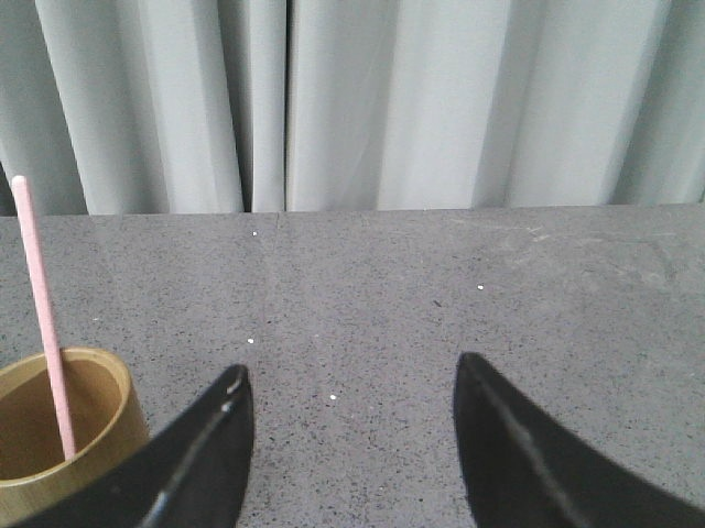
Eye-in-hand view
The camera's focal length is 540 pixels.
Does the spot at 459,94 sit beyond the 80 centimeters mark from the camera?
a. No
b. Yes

a

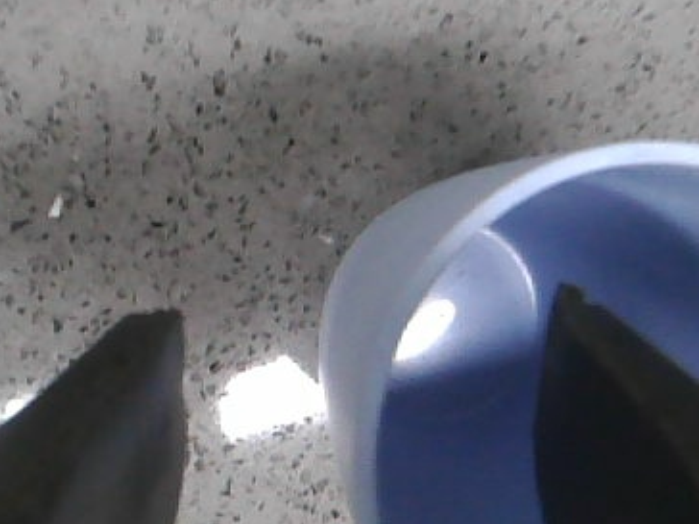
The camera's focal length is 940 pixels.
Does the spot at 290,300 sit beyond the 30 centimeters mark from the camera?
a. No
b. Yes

a

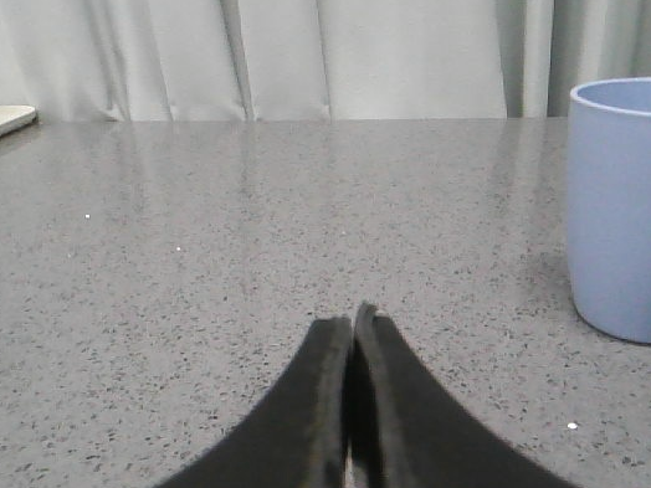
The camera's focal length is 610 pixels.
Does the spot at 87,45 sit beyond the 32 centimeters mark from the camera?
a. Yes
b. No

a

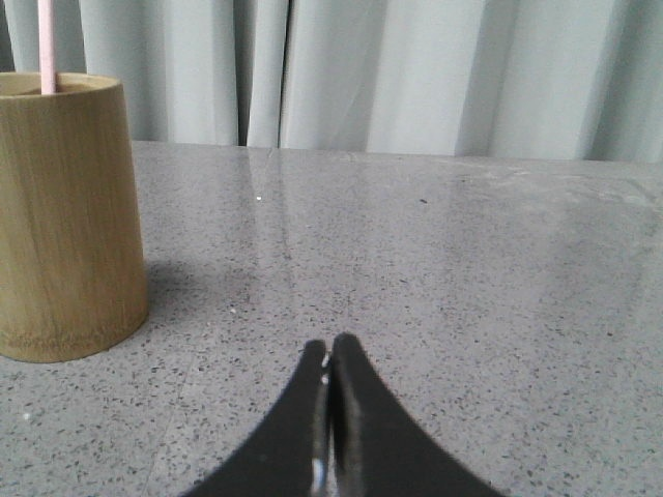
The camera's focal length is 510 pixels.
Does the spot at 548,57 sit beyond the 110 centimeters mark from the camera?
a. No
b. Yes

a

